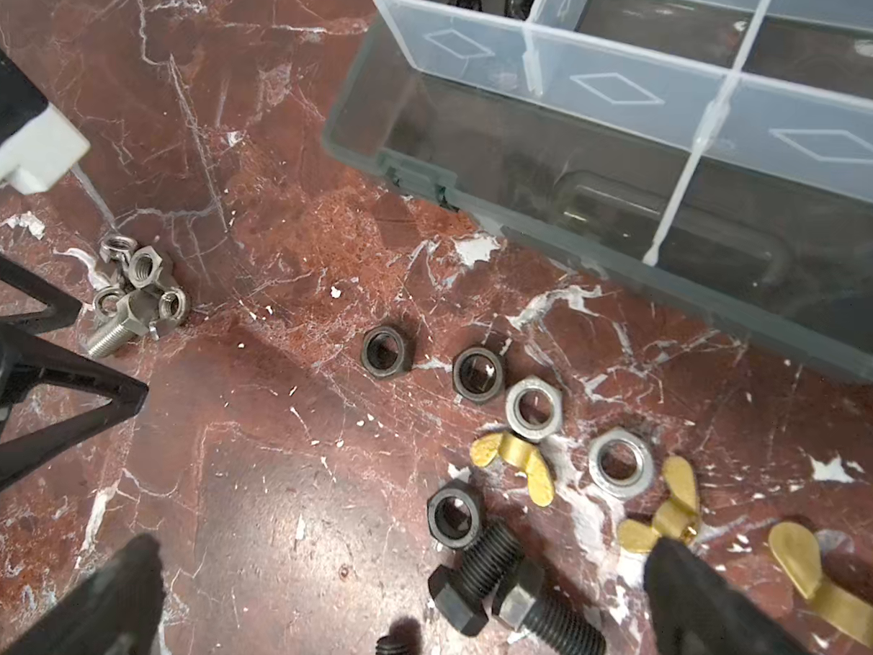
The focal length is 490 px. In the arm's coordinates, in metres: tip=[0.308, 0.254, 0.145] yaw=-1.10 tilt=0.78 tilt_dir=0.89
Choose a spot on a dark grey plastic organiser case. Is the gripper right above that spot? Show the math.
Dark grey plastic organiser case: at (773, 265)
Going straight down, the gripper lands at: (506, 474)
Error right in the picture ≈ 0.110 m
Error up in the picture ≈ 0.077 m
Picture right, in the arm's axes = (cos(yaw), sin(yaw)) = (cos(-1.10), sin(-1.10)) = (0.454, -0.891)
Picture up, in the arm's axes = (-sin(yaw), cos(yaw)) = (0.891, 0.454)
Move = error right × picture right + error up × picture up = 0.110 × (0.454, -0.891) + 0.077 × (0.891, 0.454) = (0.119, -0.063) m
New position = tip + move = (0.308, 0.254) + (0.119, -0.063) = (0.427, 0.191) m
Distance to move = √(0.119² + (-0.063)²) = 0.135 m
Lined up (within 0.02 m)? 0.135 ≥ 0.02, so no
